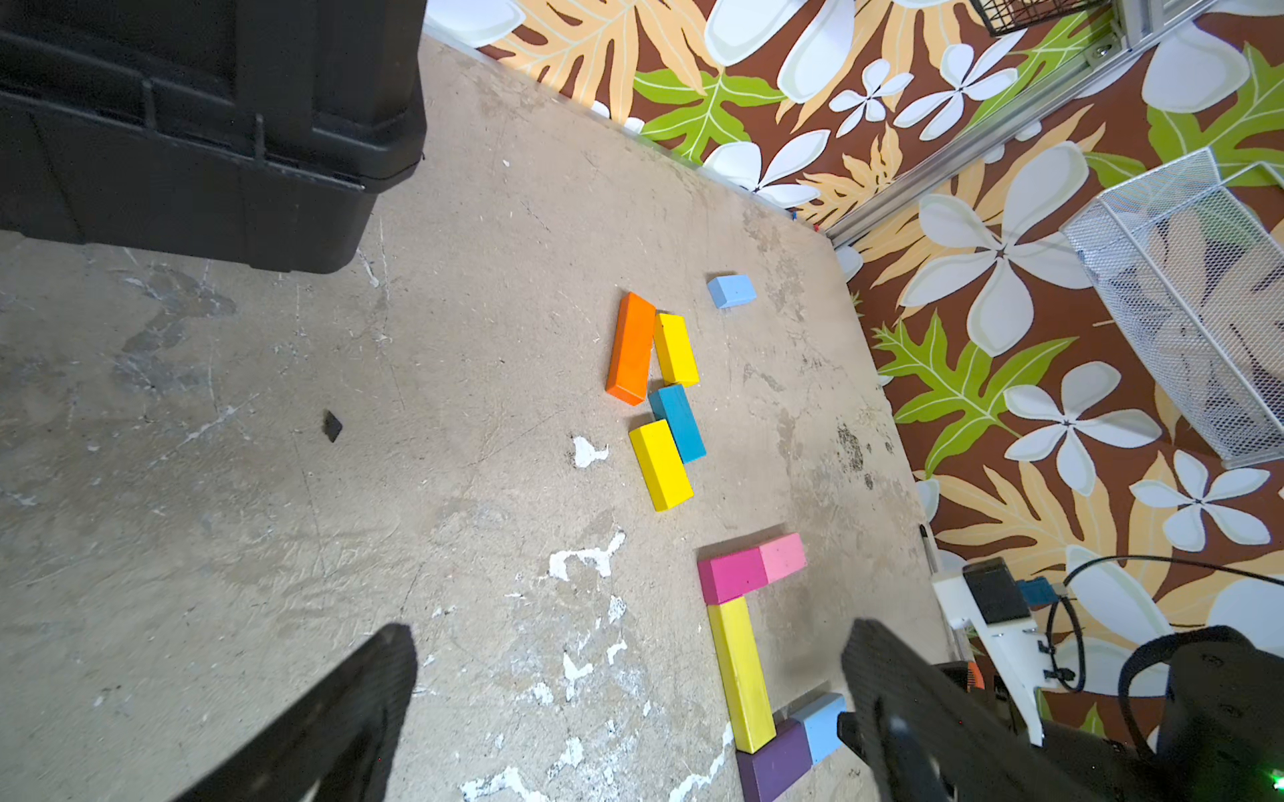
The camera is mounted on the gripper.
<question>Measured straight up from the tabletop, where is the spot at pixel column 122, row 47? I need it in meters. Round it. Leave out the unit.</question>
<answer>0.11</answer>
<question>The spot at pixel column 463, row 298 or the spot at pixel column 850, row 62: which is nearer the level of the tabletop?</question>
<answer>spot at pixel column 463, row 298</answer>
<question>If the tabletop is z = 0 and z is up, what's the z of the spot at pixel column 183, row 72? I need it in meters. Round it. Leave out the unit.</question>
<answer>0.11</answer>
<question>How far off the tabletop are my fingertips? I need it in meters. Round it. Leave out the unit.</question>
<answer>0.18</answer>
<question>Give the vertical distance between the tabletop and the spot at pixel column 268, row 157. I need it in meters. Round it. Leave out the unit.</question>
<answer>0.10</answer>
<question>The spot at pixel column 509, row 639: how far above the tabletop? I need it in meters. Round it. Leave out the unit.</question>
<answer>0.00</answer>
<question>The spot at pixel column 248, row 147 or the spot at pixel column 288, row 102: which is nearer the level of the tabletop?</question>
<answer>spot at pixel column 248, row 147</answer>
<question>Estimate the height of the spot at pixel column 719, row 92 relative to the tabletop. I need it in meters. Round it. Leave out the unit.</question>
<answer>0.06</answer>
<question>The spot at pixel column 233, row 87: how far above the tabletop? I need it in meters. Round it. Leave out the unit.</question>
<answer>0.12</answer>
